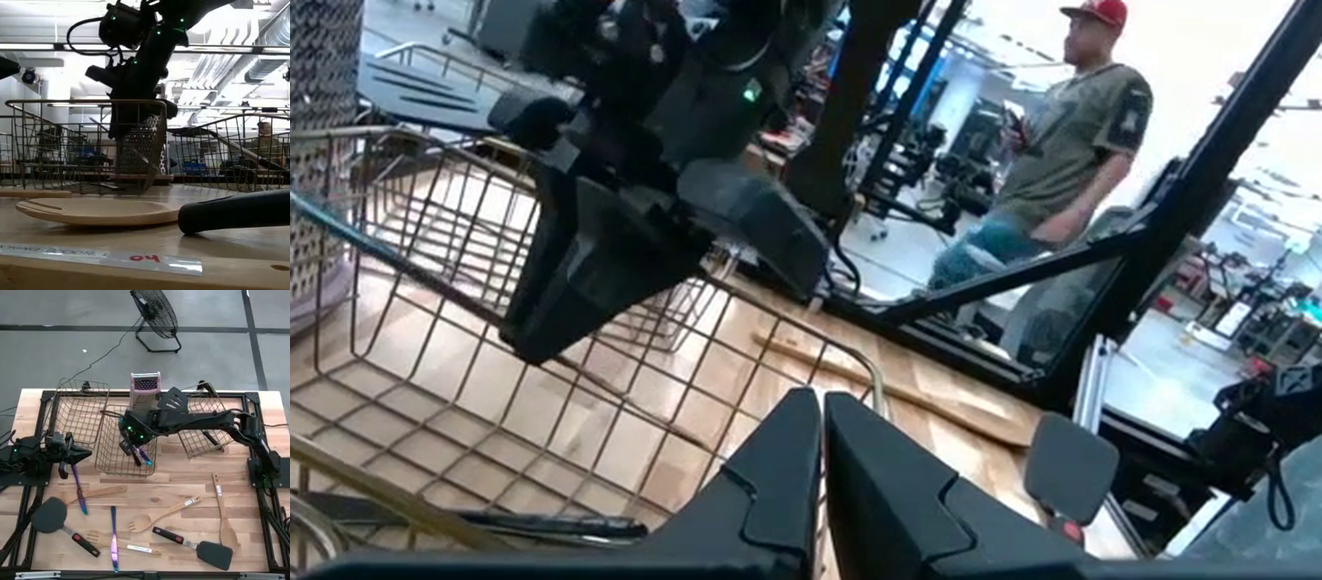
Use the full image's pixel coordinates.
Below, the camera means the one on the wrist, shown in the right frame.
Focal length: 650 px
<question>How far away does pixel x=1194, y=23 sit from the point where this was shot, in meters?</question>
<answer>about 3.537 m</answer>
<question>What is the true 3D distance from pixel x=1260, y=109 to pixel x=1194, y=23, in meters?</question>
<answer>about 3.436 m</answer>
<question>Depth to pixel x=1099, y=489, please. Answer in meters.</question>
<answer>about 0.572 m</answer>
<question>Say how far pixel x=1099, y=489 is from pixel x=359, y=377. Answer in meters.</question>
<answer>about 0.568 m</answer>
